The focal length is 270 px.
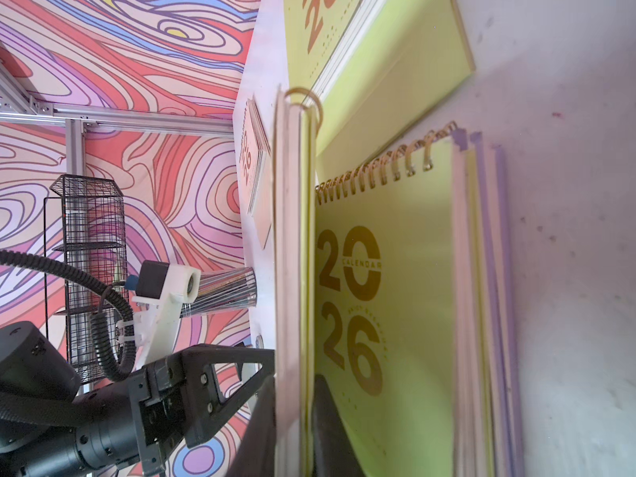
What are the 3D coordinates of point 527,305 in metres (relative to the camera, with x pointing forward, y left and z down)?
(0.116, -0.085, 0.025)

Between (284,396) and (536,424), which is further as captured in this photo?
(536,424)

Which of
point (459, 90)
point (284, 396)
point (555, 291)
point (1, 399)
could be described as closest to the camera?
point (284, 396)

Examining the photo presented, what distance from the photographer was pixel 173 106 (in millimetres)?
659

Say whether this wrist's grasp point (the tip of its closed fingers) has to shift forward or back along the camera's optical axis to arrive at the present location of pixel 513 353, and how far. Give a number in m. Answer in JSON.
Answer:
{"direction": "forward", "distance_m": 0.025}

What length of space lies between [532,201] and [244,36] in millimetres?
558

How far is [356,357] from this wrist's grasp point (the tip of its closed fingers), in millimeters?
62

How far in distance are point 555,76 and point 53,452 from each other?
14.50 inches

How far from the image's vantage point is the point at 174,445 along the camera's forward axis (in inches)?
7.93

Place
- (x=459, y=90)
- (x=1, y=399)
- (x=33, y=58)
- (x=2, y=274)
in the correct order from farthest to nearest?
(x=2, y=274)
(x=33, y=58)
(x=1, y=399)
(x=459, y=90)

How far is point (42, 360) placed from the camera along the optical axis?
0.182m

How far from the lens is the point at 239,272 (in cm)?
57.5

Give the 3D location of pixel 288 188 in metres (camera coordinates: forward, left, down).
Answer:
(0.080, 0.009, -0.014)

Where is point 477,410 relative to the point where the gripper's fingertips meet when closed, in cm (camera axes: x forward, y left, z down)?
(0.2, -6.2, 0.5)

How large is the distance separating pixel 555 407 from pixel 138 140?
85.5cm

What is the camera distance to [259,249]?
1.727 feet

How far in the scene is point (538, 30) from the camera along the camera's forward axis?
0.348ft

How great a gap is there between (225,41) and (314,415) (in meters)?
0.606

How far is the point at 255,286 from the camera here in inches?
22.33

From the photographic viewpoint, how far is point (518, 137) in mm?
114

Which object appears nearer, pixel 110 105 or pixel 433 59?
pixel 433 59

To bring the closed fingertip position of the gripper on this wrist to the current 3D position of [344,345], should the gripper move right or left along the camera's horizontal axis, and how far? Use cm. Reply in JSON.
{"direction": "right", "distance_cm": 2.2}

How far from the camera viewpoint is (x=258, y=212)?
1.607 ft

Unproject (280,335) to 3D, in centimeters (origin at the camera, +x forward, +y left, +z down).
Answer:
(7.8, 1.2, 2.7)

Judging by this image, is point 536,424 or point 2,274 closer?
point 536,424

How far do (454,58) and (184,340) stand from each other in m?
0.738
